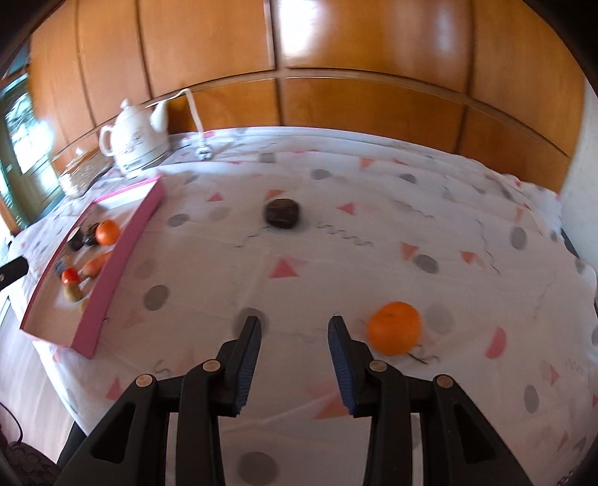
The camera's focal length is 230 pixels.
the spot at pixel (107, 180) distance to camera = 0.460 meters
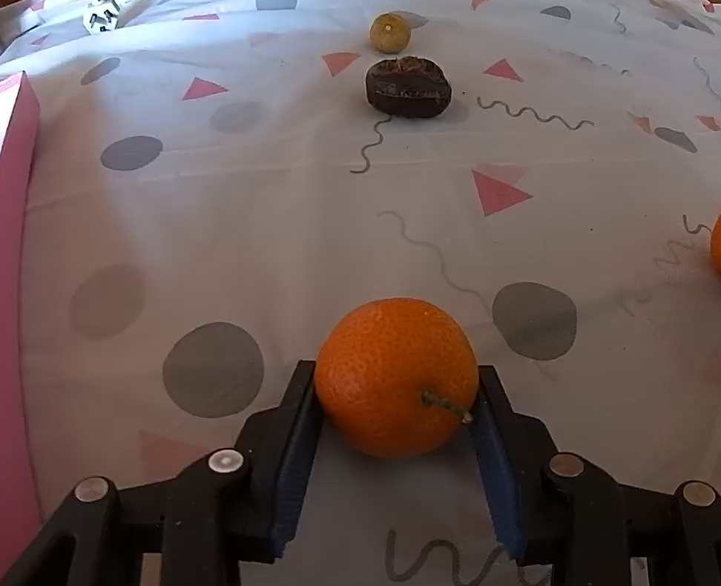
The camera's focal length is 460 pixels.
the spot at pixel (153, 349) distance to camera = 0.131 meters
